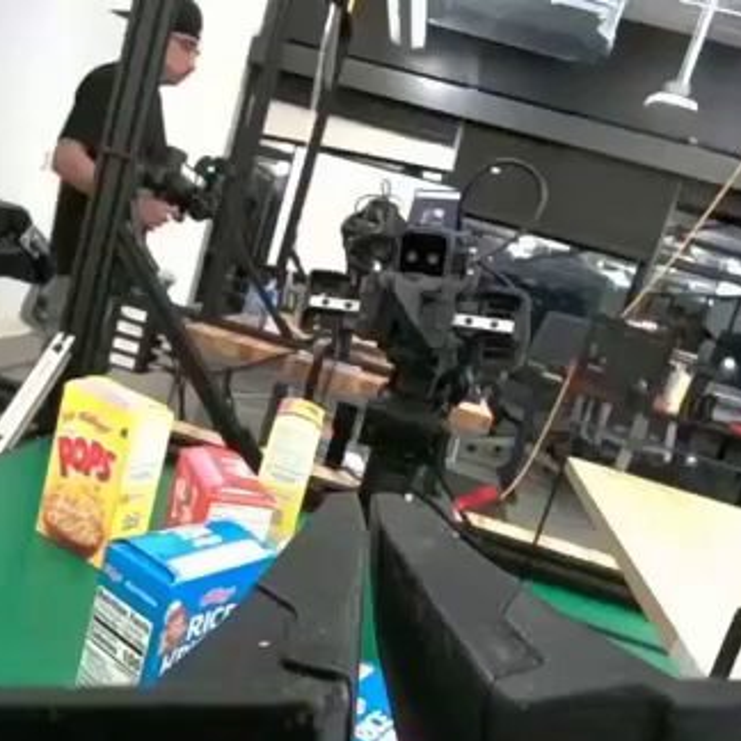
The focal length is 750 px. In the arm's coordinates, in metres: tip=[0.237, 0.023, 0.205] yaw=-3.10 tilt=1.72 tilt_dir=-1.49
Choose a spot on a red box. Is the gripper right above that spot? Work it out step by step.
Red box: at (218, 492)
Where the gripper would land: below the picture
Gap right in the picture ≈ -0.032 m
Gap up in the picture ≈ 0.286 m
Picture right, in the arm's axes = (cos(yaw), sin(yaw)) = (cos(-3.10), sin(-3.10)) = (-0.999, -0.042)
Picture up, in the arm's axes = (-sin(yaw), cos(yaw)) = (0.042, -0.999)
Move = gap right × picture right + gap up × picture up = -0.032 × (-0.999, -0.042) + 0.286 × (0.042, -0.999) = (0.044, -0.284) m
Goal = tip + move = (0.237, 0.023) + (0.044, -0.284) = (0.281, -0.261) m
Length of the move = √(0.044² + (-0.284)²) = 0.287 m
Lined up (within 0.02 m)? 0.287 ≥ 0.02, so no
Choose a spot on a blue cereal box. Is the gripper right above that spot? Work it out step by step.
Blue cereal box: at (179, 572)
Where the gripper would land: below the picture
Gap right in the picture ≈ -0.037 m
Gap up in the picture ≈ 0.181 m
Picture right, in the arm's axes = (cos(yaw), sin(yaw)) = (cos(-3.10), sin(-3.10)) = (-0.999, -0.042)
Picture up, in the arm's axes = (-sin(yaw), cos(yaw)) = (0.042, -0.999)
Move = gap right × picture right + gap up × picture up = -0.037 × (-0.999, -0.042) + 0.181 × (0.042, -0.999) = (0.045, -0.179) m
Goal = tip + move = (0.237, 0.023) + (0.045, -0.179) = (0.282, -0.156) m
Length of the move = √(0.045² + (-0.179)²) = 0.185 m
Lined up (within 0.02 m)? 0.185 ≥ 0.02, so no
